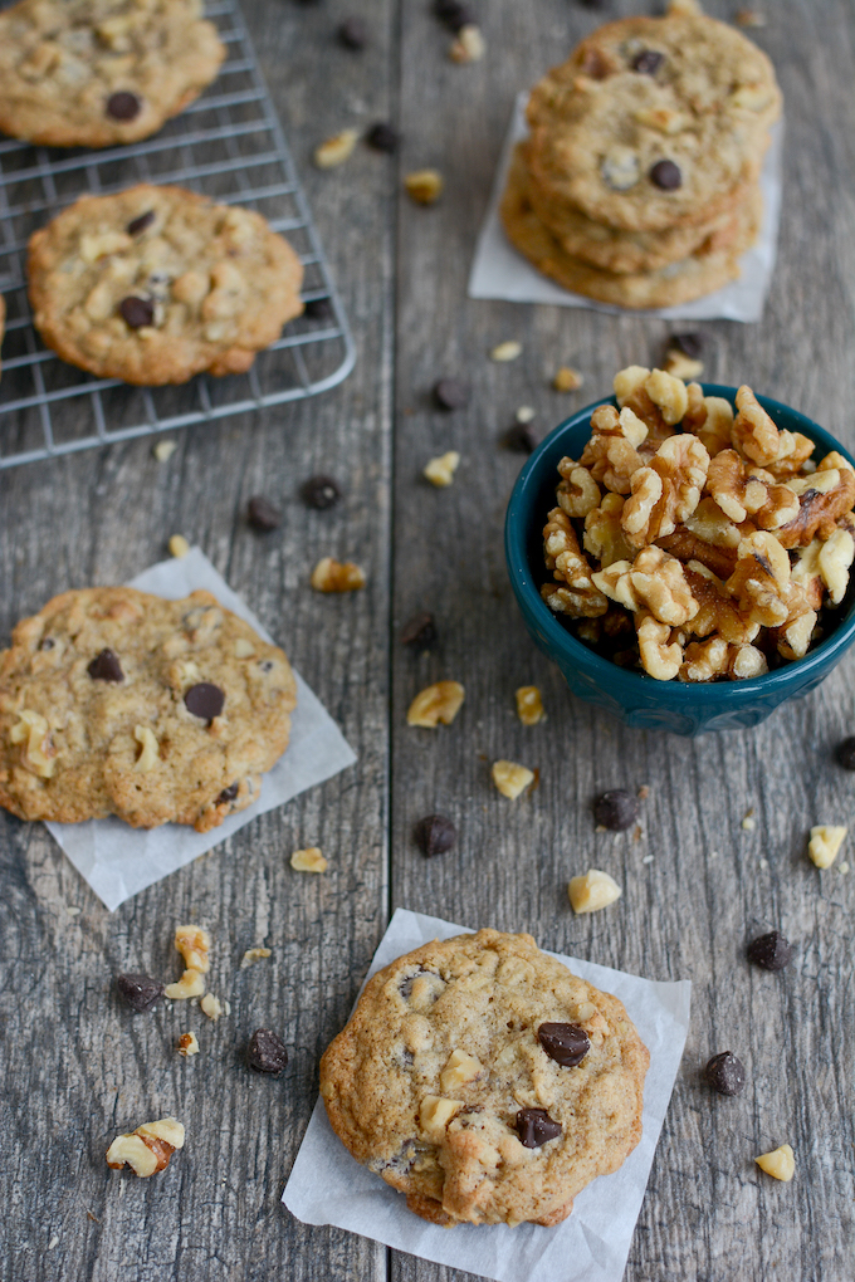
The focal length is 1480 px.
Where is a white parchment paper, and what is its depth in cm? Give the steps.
Position in the image: (181, 842)
Edge pixels: (112, 909), (270, 637)
Size in pixels = √((270 − 112)² + (909 − 637)²) = 315 px
Actual size ≈ 8.1 cm
Depth = focal length × actual size / size in pixels = 1480 × 8.1 / 315 = 38.1 cm
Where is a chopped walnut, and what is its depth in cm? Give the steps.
Position in the image: (146, 1148)
Edge pixels: (108, 1164), (184, 1130)
Size in pixels = √((184 − 108)² + (1164 − 1130)²) = 83 px
Actual size ≈ 1.9 cm
Depth = focal length × actual size / size in pixels = 1480 × 1.9 / 83 = 33.9 cm
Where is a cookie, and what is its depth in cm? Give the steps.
Position in the image: (484, 1082)
Edge pixels: (323, 1056), (641, 1107)
Size in pixels = √((641 − 323)² + (1107 − 1056)²) = 322 px
Actual size ≈ 7.3 cm
Depth = focal length × actual size / size in pixels = 1480 × 7.3 / 322 = 33.6 cm
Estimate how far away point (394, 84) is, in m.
0.49
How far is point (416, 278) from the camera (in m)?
0.45
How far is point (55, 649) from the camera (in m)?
0.39
